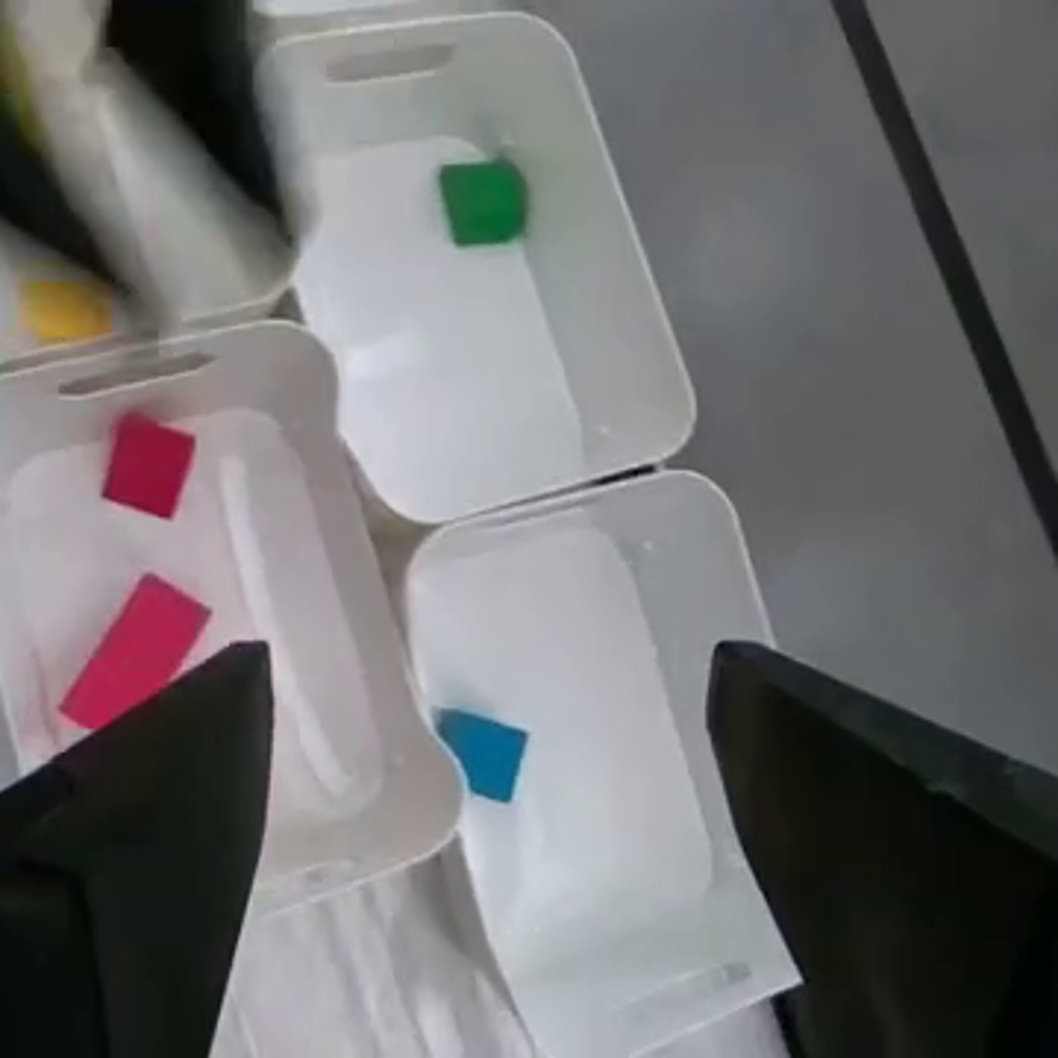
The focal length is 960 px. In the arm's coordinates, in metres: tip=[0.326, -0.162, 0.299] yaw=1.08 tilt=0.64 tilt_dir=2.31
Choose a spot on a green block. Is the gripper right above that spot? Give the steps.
Green block: pixel (480, 201)
Going straight down, the gripper lands at: (243, 743)
Offset right in the picture ≈ 0.097 m
Offset up in the picture ≈ 0.246 m
Picture right, in the arm's axes = (cos(yaw), sin(yaw)) = (cos(1.08), sin(1.08)) = (0.471, 0.882)
Picture up, in the arm's axes = (-sin(yaw), cos(yaw)) = (-0.882, 0.471)
Move = offset right * picture right + offset up * picture up = 0.097 * (0.471, 0.882) + 0.246 * (-0.882, 0.471) = (-0.171, 0.201) m
New position = tip + move = (0.326, -0.162) + (-0.171, 0.201) = (0.155, 0.039) m
Length of the move = sqrt((-0.171)^2 + 0.201^2) = 0.264 m
Lined up (within 0.02 m)? 0.264 >= 0.02, so no
